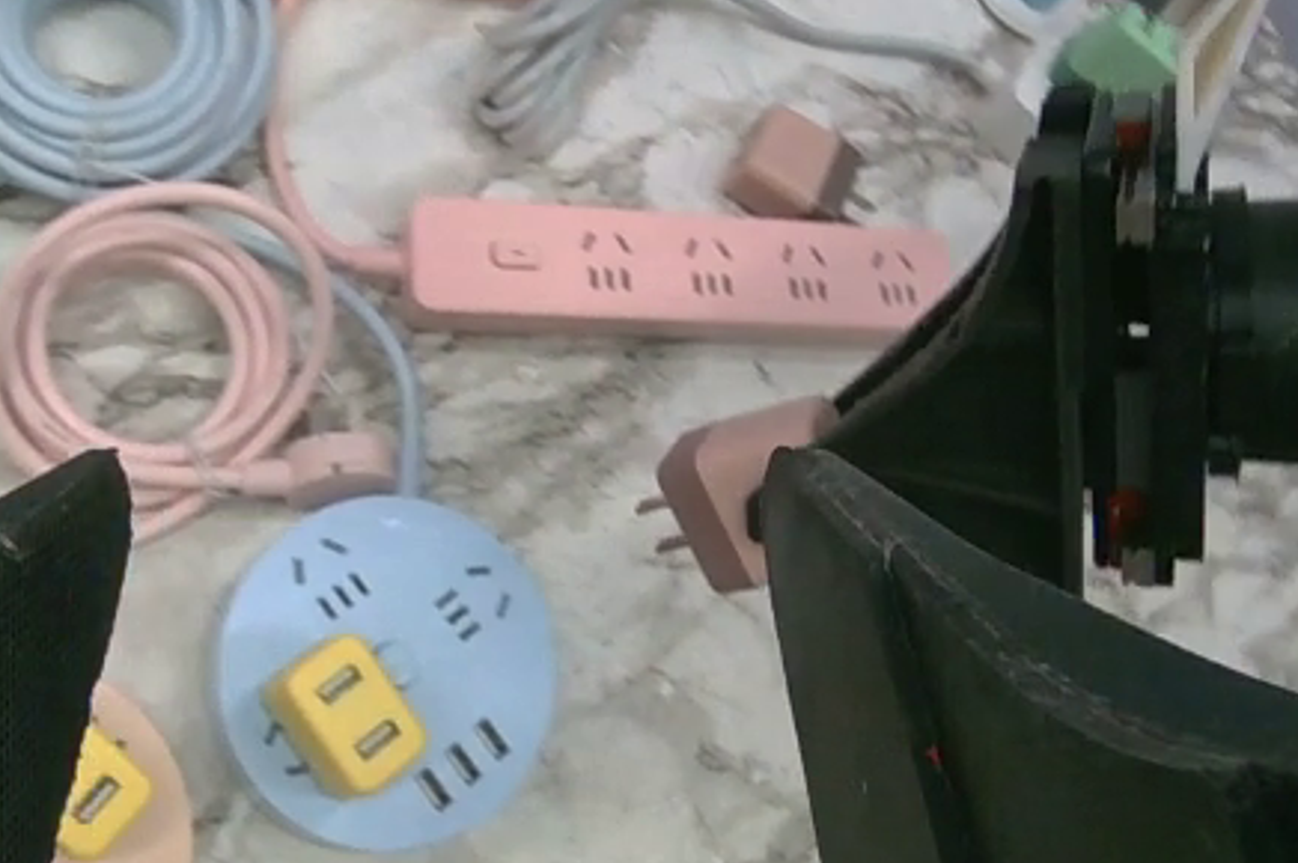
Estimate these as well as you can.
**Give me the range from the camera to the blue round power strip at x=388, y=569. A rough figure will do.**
41 centimeters

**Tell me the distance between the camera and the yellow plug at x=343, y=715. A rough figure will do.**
35 centimeters

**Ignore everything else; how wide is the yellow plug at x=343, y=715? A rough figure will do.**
3 centimeters

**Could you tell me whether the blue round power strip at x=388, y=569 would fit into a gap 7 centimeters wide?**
no

